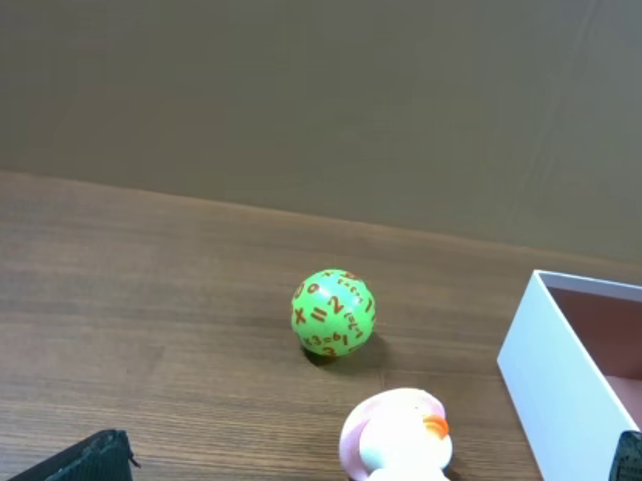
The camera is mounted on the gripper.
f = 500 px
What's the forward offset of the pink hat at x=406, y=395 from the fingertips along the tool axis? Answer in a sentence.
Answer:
Along where the gripper points, the separation between its tips and the pink hat at x=406, y=395 is 6.5 in.
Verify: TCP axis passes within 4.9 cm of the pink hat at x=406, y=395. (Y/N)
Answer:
N
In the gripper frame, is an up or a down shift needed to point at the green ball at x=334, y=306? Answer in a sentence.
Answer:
For pointing at the green ball at x=334, y=306, the required vertical shift in the gripper's frame is down.
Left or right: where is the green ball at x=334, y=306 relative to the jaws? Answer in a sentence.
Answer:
For alignment with the green ball at x=334, y=306, the direction of travel is left.
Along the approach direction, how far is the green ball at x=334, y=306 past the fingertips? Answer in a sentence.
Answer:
Along the gripper's pointing direction, the green ball at x=334, y=306 lies ahead of the fingertips by 9.3 in.
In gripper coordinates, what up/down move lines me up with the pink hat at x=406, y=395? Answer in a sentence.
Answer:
The gripper's vertical error to the pink hat at x=406, y=395, expressed in its own frame, is 4.7 in down.
